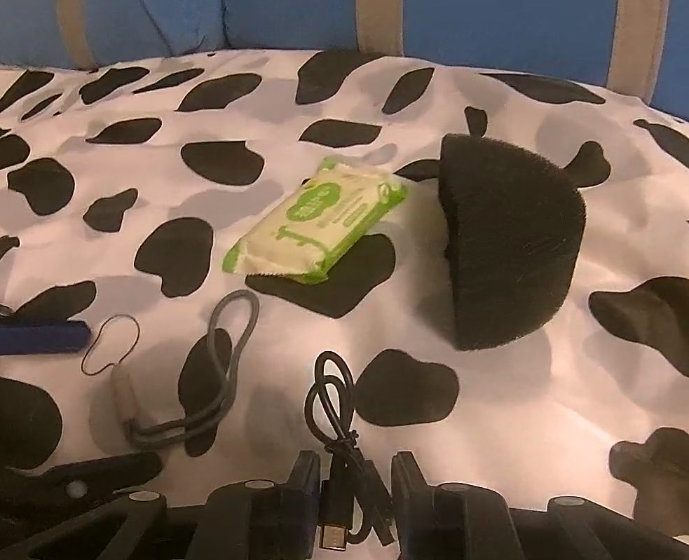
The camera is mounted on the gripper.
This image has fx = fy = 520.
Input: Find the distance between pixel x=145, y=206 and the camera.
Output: 35.7 cm
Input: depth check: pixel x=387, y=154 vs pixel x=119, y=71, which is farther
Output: pixel x=119, y=71
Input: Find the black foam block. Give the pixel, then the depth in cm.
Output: x=512, y=244, 21.4 cm
